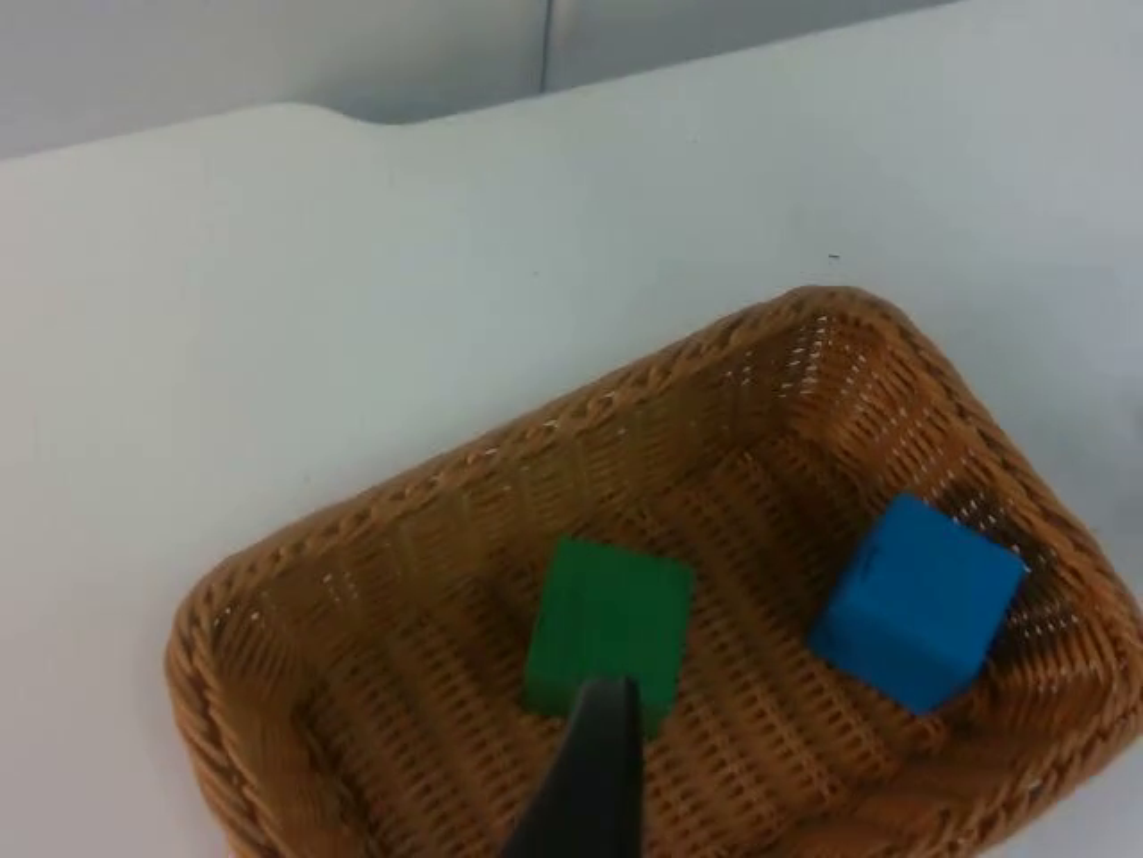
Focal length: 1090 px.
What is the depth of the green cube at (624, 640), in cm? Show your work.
True size ≈ 4.9 cm
Edges: (538, 620), (684, 654)
Size in the image = √((684 − 538)² + (654 − 620)²) = 150 px
Depth = focal length × true size / size in the image = 1090 × 4.9 / 150 = 35.6 cm
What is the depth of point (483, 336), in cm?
47.3
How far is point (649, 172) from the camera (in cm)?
52.2
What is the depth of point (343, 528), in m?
0.36
